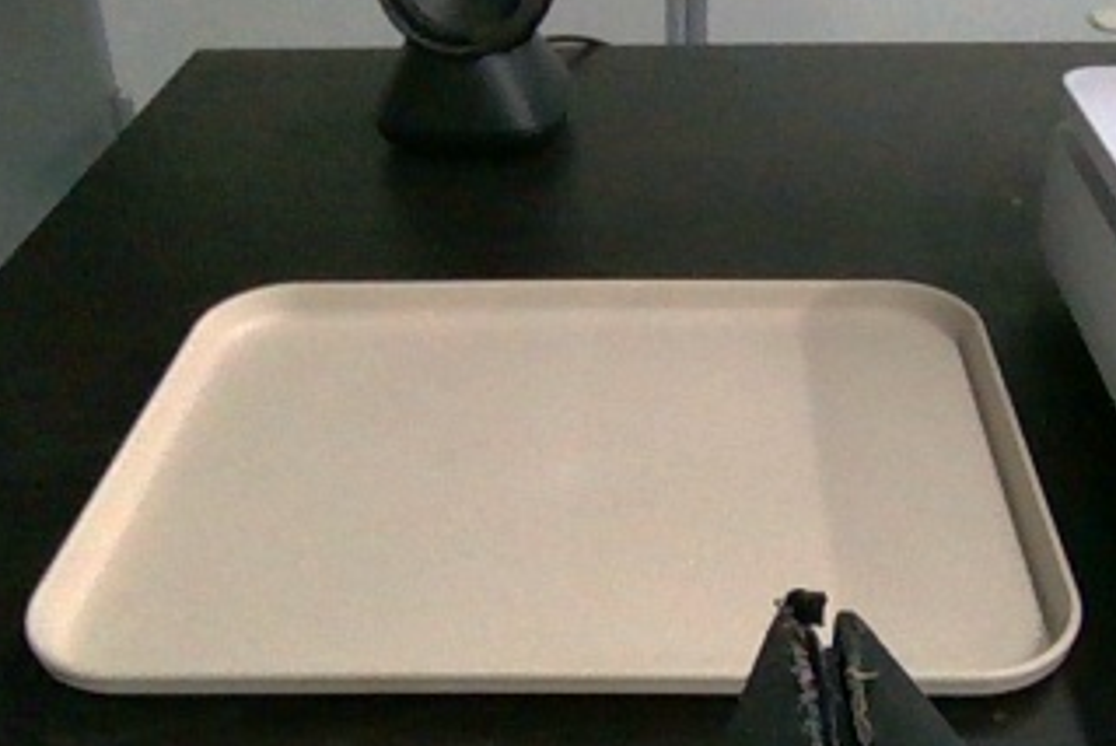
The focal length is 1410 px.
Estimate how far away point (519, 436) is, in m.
0.499
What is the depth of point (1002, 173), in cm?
68.4
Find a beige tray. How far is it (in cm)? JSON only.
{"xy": [379, 485], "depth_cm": 47.6}
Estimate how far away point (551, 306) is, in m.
0.574
